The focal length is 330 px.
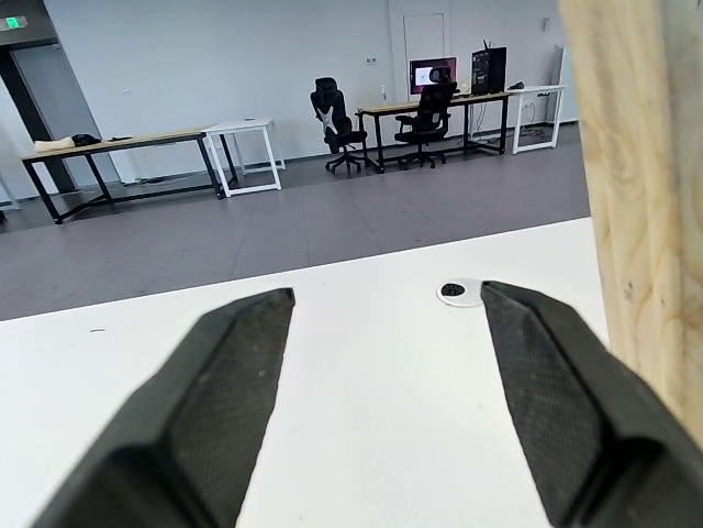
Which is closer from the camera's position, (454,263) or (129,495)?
(129,495)

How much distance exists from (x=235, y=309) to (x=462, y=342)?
0.839 feet

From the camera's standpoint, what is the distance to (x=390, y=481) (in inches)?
7.93

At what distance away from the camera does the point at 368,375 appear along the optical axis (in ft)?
0.90

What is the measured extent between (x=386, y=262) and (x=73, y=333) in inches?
14.44

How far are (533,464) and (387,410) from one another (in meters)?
0.18

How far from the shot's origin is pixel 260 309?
0.08m

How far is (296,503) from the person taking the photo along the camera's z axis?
195mm

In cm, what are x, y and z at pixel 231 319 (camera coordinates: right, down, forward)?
(-3.0, 0.8, 7.0)

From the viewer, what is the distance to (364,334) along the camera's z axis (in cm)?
31.9

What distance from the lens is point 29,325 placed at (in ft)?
1.27

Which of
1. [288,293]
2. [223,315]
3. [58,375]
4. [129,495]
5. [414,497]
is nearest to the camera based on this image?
[129,495]

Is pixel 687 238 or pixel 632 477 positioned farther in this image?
pixel 687 238

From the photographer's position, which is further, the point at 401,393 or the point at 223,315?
the point at 401,393

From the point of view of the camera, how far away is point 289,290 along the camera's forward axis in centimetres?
9.9

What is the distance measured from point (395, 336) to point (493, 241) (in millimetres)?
242

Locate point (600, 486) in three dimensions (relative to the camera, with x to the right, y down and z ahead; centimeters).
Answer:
(3.6, 3.3, 5.2)

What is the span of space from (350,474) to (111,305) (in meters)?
0.38

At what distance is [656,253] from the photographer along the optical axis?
0.365ft

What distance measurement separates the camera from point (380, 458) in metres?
0.21

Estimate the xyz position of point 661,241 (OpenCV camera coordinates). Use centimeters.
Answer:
(9.4, -1.3, 10.8)

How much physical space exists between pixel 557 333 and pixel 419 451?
7.16 inches

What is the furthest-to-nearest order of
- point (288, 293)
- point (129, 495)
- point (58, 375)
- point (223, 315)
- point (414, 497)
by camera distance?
1. point (58, 375)
2. point (414, 497)
3. point (288, 293)
4. point (223, 315)
5. point (129, 495)
